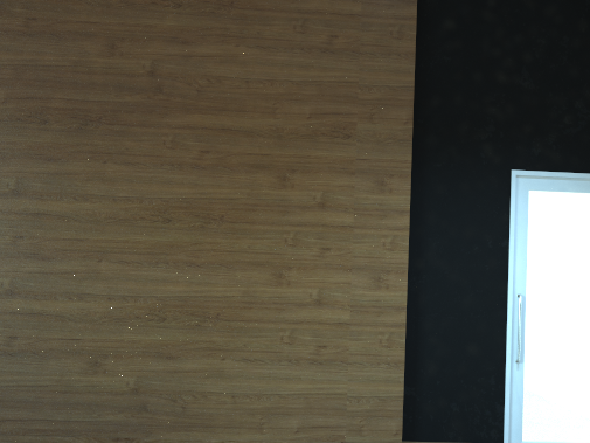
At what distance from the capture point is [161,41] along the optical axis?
7.64 m

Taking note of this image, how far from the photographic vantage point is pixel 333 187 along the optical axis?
766 centimetres

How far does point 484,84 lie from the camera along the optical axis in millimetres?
7845

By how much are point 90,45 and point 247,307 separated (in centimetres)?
223

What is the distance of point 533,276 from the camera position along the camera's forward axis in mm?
7835

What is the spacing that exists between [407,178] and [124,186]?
2077mm

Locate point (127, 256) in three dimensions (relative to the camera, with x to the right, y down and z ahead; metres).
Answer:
(-1.20, 0.25, 7.57)

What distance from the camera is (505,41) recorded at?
7.86 metres

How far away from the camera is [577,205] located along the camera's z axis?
7.87 meters

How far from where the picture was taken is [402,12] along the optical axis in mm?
7733

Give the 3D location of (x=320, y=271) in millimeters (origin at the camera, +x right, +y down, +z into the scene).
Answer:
(192, 369, 7634)

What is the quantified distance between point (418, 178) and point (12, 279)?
306cm

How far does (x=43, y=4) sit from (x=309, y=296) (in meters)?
2.88

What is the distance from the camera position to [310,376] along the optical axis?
7.60m

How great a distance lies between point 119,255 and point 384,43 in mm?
2504

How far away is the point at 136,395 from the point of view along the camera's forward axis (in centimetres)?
754

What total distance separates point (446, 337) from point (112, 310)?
8.11ft

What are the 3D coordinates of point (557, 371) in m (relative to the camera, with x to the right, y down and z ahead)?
(2.00, 1.14, 7.82)
